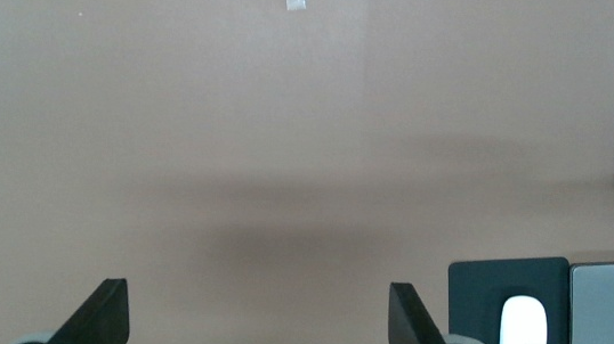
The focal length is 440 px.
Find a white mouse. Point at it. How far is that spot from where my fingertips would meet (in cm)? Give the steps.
Where the fingertips would meet: pixel (260, 291), depth ≈ 16.4 cm
White mouse: pixel (524, 325), depth ≈ 58.3 cm
Ahead = object depth - fingertip depth = 58.3 - 16.4 = 41.9 cm
Right of the fingertips ≈ 32.5 cm
Down from the fingertips ≈ 20.5 cm
Total distance = sqrt(ahead^2 + right^2 + down^2) = sqrt(41.9^2 + 32.5^2 + 20.5^2) = 56.9 cm
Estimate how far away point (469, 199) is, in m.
0.583
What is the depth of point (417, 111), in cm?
57.4
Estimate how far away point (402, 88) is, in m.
0.572
